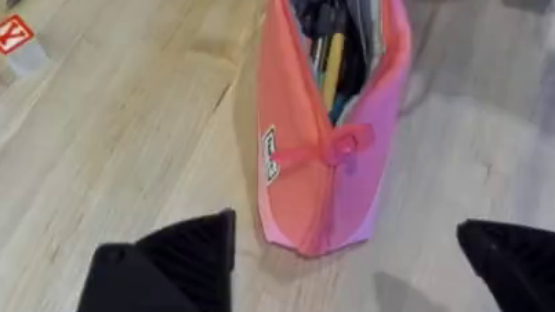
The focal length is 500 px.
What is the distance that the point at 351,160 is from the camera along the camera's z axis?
302 mm

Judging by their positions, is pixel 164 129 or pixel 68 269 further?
pixel 164 129

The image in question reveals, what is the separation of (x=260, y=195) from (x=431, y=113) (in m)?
0.155

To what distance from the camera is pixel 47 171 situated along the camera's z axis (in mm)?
373

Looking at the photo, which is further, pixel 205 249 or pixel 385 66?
pixel 385 66

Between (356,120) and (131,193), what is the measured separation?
0.574 feet

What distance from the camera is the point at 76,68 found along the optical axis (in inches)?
16.34

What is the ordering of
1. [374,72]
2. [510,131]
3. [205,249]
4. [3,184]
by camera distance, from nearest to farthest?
[205,249] → [374,72] → [3,184] → [510,131]

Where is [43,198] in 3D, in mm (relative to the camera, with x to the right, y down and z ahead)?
(-176, 31, 363)

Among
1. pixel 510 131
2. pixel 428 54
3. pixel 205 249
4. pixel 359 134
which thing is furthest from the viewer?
pixel 428 54

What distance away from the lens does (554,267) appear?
0.143 meters

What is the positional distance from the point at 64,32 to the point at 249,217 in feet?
0.766

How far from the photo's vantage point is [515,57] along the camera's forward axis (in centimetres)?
43.8

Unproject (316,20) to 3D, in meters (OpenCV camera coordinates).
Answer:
(0.029, -0.103, 0.395)

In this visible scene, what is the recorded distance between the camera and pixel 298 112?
303mm

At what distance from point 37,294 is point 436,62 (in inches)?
14.05

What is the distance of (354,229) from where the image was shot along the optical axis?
1.111 feet

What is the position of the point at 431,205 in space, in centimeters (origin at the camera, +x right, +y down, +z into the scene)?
(11.2, 3.6, 37.6)

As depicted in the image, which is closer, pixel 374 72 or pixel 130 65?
pixel 374 72

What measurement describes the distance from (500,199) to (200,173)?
0.725 feet

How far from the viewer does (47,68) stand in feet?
1.358

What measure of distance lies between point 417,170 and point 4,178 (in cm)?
31.4

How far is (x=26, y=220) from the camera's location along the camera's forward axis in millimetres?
355
